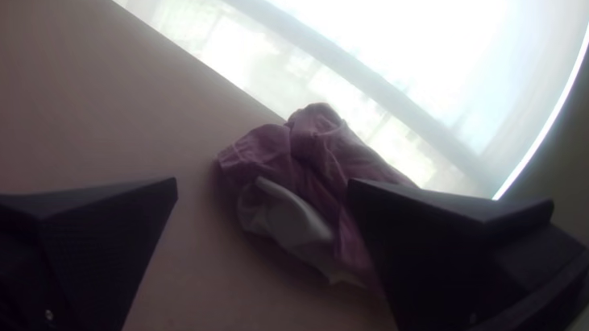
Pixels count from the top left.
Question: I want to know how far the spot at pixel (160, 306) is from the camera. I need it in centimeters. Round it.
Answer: Maybe 16 cm.

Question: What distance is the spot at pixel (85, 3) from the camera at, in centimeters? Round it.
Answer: It's roughly 41 cm from the lens.

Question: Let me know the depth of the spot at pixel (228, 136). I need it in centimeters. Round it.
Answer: It's about 39 cm away.

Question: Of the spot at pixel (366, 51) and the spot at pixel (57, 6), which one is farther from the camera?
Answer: The spot at pixel (366, 51) is the farther one.

